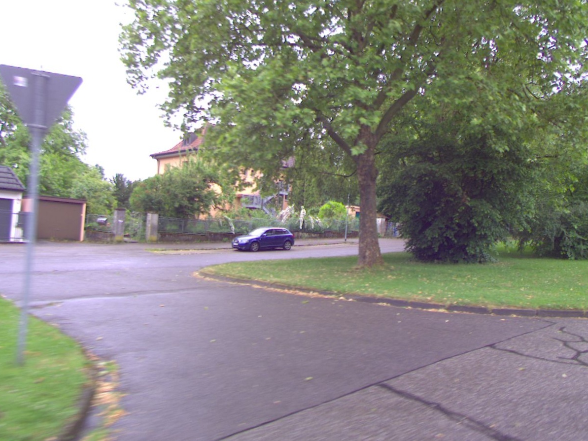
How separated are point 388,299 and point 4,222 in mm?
27291

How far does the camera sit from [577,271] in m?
14.3

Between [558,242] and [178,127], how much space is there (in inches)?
717

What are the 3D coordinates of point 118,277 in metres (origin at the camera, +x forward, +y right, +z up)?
(15.51, -5.50, -1.74)

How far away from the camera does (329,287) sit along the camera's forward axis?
11834 mm

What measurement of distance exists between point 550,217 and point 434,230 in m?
6.93

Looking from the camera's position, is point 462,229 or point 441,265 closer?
point 441,265

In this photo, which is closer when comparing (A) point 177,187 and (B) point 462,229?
(B) point 462,229

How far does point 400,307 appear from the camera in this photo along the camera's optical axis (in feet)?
31.0

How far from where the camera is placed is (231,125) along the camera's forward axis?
13568mm

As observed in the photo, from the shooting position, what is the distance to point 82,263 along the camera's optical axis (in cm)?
1963

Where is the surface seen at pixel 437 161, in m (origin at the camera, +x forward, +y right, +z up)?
(18.71, 5.55, 2.19)

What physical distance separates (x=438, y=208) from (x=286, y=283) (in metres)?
10.4

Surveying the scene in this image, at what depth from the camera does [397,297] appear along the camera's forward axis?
10149 mm

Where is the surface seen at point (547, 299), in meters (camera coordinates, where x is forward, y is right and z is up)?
(9.06, 4.78, -1.44)

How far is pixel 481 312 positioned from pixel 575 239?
49.8 ft

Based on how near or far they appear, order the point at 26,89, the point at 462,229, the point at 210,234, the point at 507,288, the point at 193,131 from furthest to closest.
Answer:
the point at 210,234, the point at 462,229, the point at 193,131, the point at 507,288, the point at 26,89

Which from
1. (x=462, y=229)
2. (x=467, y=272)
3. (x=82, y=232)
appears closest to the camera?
(x=467, y=272)

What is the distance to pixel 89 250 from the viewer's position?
82.4 feet

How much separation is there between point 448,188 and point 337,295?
7.92 m

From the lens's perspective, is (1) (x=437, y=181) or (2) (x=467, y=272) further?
(1) (x=437, y=181)

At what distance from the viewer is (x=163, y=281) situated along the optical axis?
15.0m

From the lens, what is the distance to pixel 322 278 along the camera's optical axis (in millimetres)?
13510
